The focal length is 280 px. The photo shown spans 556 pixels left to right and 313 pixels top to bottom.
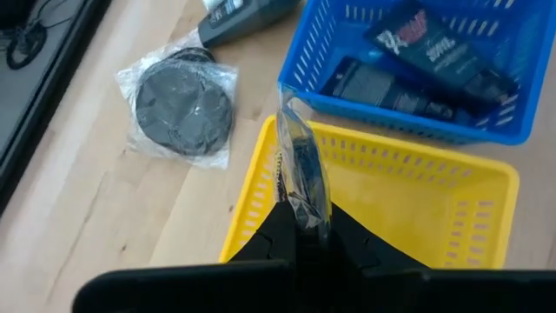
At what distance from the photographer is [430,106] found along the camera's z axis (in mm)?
195

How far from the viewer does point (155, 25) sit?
1.055 feet

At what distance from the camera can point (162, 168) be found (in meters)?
0.278

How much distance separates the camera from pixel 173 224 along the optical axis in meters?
0.262

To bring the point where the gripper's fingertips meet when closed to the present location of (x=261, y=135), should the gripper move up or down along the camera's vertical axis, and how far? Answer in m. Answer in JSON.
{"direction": "up", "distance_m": 0.036}

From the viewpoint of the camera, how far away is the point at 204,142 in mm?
258

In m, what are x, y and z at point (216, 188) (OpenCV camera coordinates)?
(-0.058, 0.026, 0.258)

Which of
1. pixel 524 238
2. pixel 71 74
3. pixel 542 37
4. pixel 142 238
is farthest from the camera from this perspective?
pixel 71 74

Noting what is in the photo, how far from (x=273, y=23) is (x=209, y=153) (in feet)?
0.471

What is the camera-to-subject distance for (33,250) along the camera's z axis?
0.984 feet

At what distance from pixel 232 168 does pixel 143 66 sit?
16.3cm

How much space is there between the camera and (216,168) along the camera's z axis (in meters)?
0.262

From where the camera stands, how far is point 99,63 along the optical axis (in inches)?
13.13

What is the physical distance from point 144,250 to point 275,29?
248 millimetres

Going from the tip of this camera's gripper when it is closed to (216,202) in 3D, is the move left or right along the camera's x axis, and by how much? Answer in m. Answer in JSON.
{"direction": "left", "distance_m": 0.068}

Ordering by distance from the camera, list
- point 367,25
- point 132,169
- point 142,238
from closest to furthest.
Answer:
1. point 367,25
2. point 142,238
3. point 132,169

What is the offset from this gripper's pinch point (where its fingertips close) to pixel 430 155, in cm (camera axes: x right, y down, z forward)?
(7.7, -2.1, 5.3)

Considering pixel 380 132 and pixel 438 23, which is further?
pixel 380 132

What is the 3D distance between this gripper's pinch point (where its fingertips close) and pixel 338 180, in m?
0.120

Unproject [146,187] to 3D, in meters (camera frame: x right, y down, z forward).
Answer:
(-0.133, 0.028, 0.279)

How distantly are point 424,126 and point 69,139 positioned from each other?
0.363 metres

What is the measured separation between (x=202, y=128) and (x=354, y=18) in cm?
16.6

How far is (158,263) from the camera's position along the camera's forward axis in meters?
0.258

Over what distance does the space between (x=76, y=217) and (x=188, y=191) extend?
0.136 metres

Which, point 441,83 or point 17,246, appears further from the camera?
point 17,246

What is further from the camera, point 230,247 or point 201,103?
point 201,103

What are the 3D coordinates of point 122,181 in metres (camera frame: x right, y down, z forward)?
(-0.163, 0.023, 0.288)
